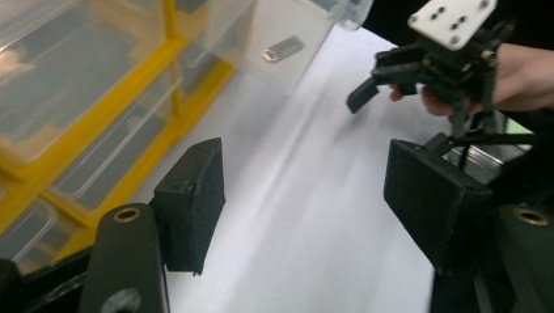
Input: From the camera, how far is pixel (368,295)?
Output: 27.1 centimeters
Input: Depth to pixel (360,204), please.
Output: 31.4 centimeters
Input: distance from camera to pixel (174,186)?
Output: 7.3 centimeters
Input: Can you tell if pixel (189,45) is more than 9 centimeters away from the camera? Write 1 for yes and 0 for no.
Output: 1
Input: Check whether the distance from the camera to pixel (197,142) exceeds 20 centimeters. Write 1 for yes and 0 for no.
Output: 1
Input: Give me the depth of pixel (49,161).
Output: 14.0 centimeters
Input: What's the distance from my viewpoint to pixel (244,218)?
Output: 27.6 centimeters
